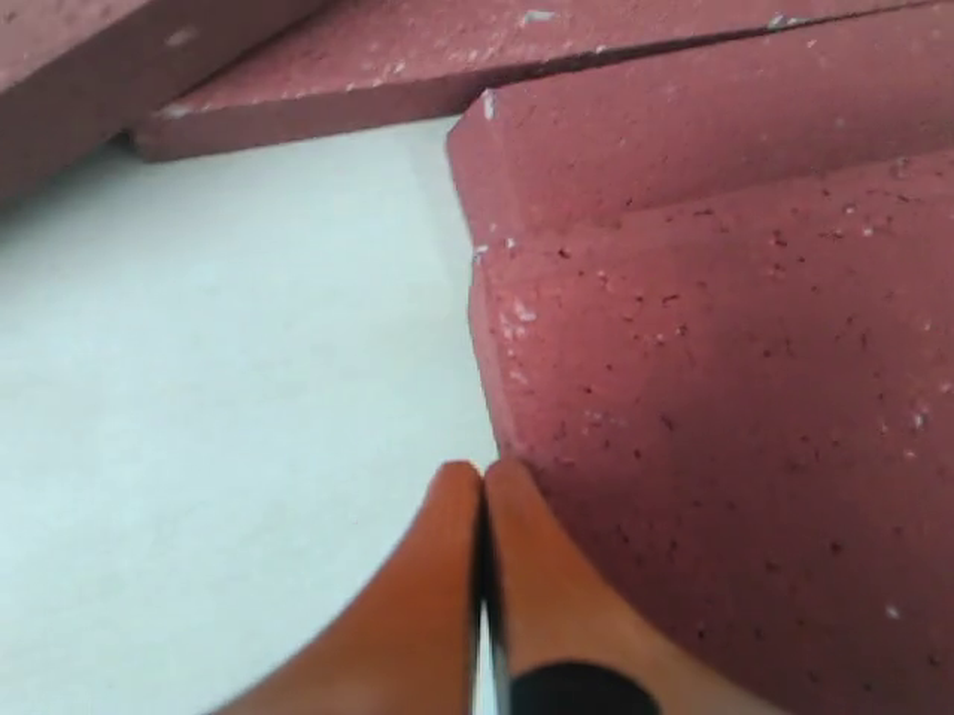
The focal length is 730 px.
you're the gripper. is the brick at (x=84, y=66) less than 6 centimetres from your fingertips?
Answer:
no
